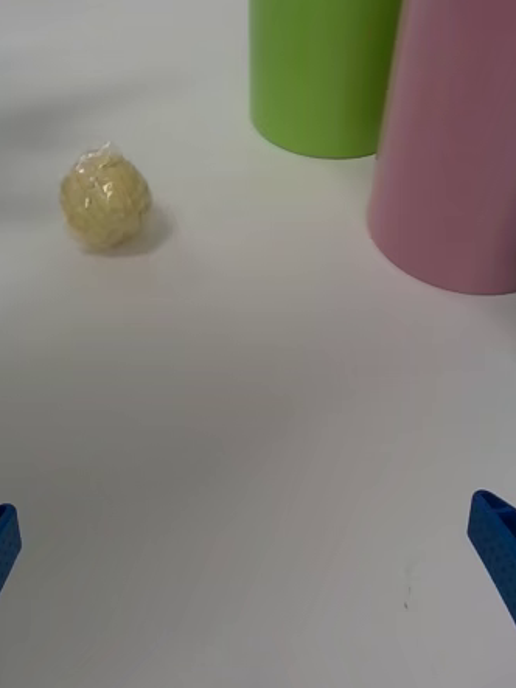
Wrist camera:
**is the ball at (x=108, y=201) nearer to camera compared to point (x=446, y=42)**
No.

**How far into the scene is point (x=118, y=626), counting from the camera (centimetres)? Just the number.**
28.4

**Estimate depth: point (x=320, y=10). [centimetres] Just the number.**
43.6

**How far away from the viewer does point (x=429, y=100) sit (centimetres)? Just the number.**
35.0

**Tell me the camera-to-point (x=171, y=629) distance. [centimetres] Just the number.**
28.5

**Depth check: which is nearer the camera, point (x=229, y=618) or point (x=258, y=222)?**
point (x=229, y=618)

